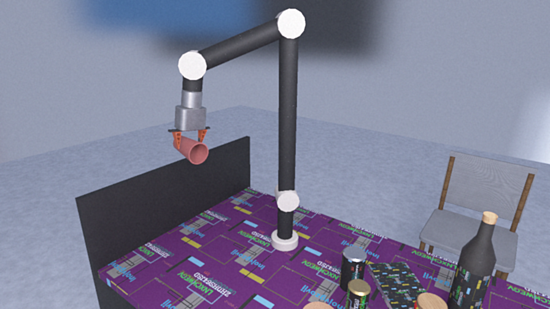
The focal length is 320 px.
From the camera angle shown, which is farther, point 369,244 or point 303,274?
point 369,244

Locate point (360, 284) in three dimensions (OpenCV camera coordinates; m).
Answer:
(0.206, 0.313, 0.779)

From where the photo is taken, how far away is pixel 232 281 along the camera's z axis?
3.152 ft

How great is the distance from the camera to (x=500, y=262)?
5.195 ft

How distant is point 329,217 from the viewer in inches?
51.43

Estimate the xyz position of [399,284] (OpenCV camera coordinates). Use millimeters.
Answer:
(363, 378, 941)

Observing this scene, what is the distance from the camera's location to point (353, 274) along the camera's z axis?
35.32 inches

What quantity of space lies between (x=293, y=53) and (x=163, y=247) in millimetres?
767

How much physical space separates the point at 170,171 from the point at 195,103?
0.343 m

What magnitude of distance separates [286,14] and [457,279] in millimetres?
816

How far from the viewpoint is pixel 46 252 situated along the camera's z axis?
227.4cm

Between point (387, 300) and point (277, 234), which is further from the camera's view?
point (277, 234)

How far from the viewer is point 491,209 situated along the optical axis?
73.82 inches

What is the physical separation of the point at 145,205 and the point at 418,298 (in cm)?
84.8

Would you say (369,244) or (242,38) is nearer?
(242,38)

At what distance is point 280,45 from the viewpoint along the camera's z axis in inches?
34.94

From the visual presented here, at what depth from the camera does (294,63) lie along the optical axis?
897 mm
